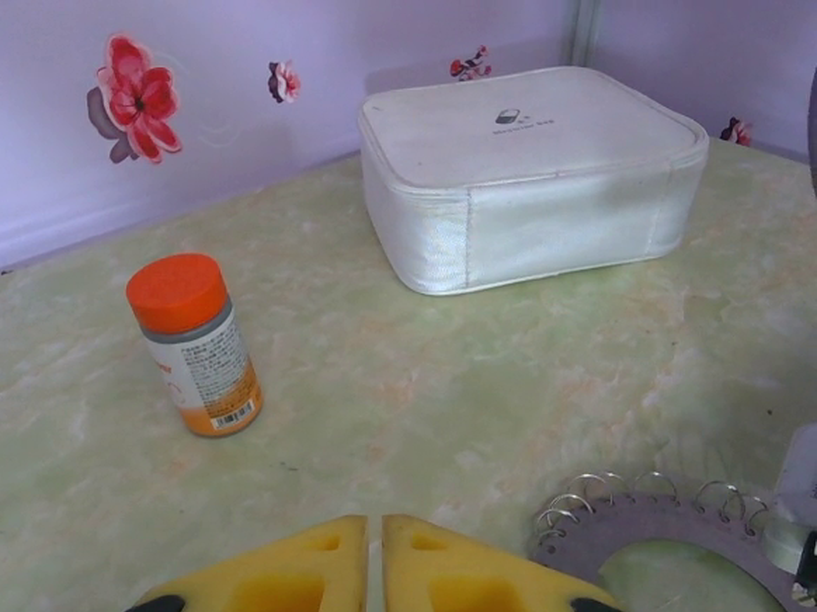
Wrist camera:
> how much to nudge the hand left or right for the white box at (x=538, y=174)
Estimate: 4.5 inches right.
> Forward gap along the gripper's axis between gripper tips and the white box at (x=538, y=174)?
13.3 inches or so.
